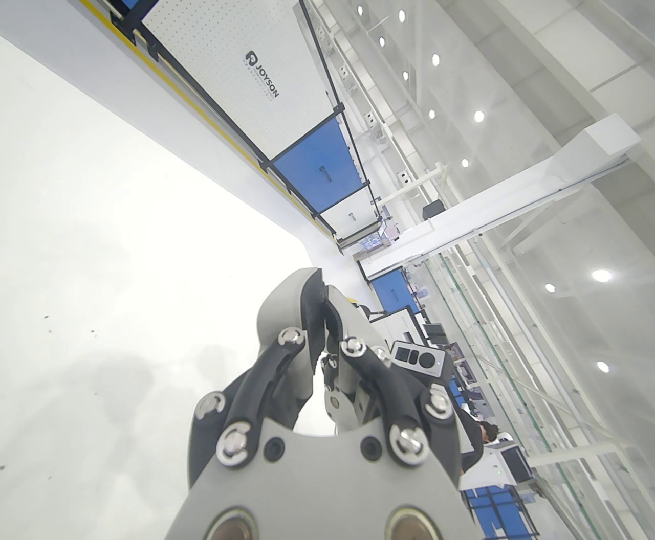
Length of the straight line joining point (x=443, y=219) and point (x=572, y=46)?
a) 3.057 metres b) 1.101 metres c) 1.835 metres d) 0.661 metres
c
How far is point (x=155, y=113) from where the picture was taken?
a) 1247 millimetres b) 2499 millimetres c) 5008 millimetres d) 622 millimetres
a
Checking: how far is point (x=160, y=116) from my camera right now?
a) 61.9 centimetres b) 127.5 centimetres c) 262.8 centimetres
b
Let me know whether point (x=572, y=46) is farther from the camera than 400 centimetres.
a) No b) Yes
a
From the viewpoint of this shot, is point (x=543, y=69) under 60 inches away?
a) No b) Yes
a
